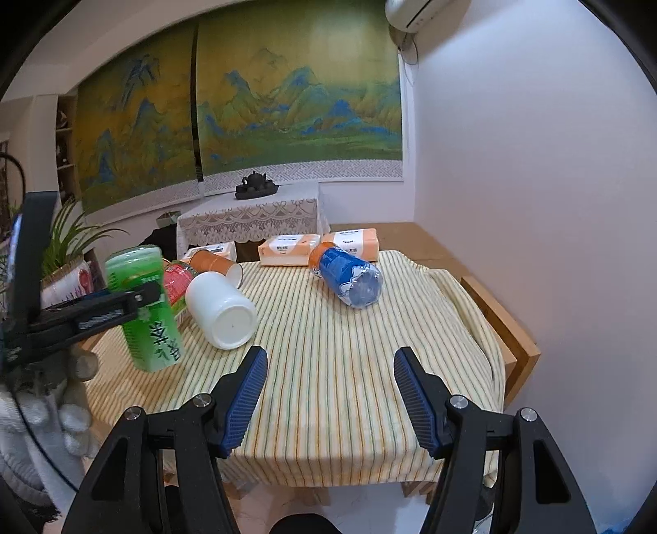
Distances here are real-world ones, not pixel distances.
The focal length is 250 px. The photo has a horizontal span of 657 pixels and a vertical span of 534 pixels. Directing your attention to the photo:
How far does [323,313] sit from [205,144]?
179.6 centimetres

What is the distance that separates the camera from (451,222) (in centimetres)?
127.5

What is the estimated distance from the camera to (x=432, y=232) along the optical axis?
1.552m

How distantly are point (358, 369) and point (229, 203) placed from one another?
3.921 feet

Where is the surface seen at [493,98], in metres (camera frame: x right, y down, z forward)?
(0.667, -0.752, 0.646)

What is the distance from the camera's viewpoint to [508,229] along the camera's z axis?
0.791 metres

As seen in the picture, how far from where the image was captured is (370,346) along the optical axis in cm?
29.9

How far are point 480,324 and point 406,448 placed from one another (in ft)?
0.753

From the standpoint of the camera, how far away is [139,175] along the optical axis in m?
1.501

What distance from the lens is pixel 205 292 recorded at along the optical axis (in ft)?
0.954

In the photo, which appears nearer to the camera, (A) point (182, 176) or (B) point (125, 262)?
(B) point (125, 262)

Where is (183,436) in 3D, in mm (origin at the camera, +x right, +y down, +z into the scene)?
(-42, 43, 54)

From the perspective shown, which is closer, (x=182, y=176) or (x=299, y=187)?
(x=299, y=187)

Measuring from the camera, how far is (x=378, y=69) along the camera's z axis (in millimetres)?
1283

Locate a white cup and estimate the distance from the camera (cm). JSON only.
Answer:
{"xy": [222, 309], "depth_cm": 26.4}

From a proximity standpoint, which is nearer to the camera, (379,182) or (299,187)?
(299,187)

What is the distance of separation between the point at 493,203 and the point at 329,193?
46.40 inches

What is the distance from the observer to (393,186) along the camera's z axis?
1747mm
